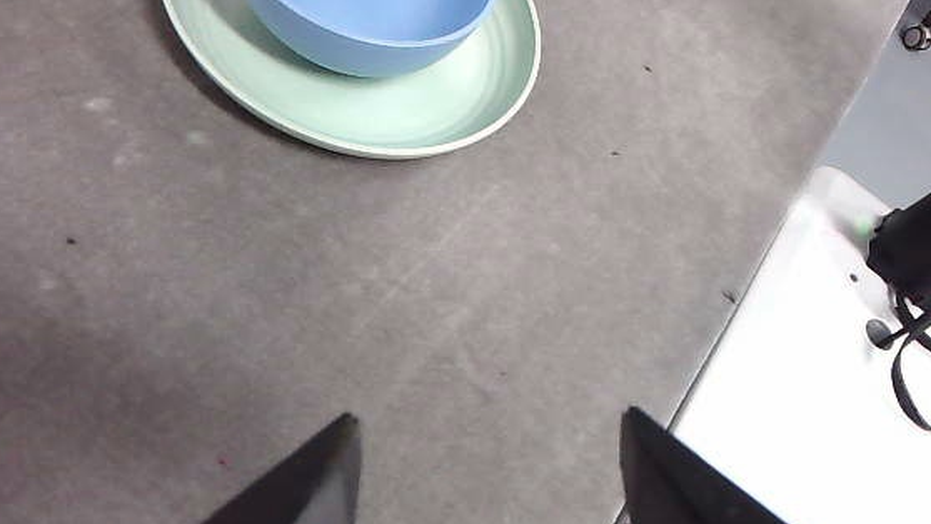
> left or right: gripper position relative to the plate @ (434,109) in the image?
Right
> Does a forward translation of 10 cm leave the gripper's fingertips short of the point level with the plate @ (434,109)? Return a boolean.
True
